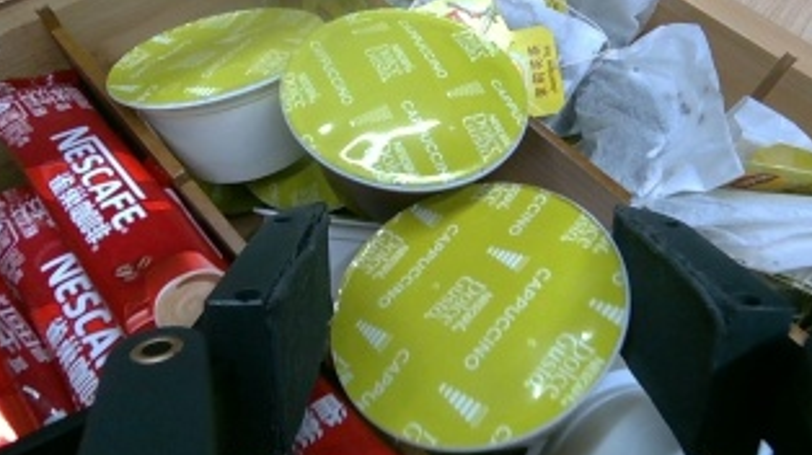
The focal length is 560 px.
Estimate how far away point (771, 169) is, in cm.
12.8
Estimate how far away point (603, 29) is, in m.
0.170
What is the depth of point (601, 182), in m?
0.126
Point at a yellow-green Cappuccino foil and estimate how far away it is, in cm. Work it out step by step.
Pixel: (479, 327)
Edge pixels: (373, 422), (583, 211)
Span in pixels = √((583 − 373)² + (422 − 211)²) = 298 px
Actual span ≈ 4.5 cm
Depth = focal length × actual span ÷ span in pixels = 560 × 4.5 ÷ 298 = 8.5 cm
